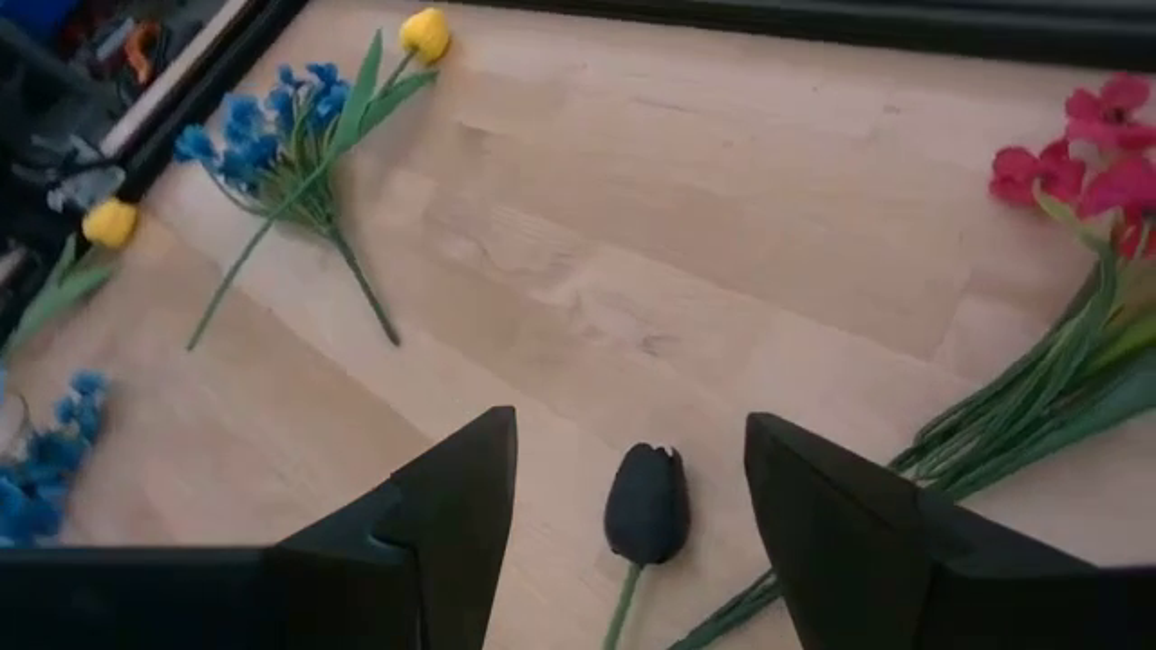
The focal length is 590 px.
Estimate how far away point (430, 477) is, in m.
0.074
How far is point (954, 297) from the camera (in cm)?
24.0
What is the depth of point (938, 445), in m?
0.210
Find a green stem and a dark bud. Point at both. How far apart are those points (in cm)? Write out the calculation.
Green stem: pixel (636, 567), depth: about 23.3 cm
Dark bud: pixel (647, 504), depth: about 22.3 cm
Gap in the image plane: about 2.9 cm
Depth gap = 23.3 - 22.3 = 1.0 cm
Distance = sqrt(gap in the image plane^2 + depth gap^2) = sqrt(2.9^2 + 1.0^2) = 3.1 cm
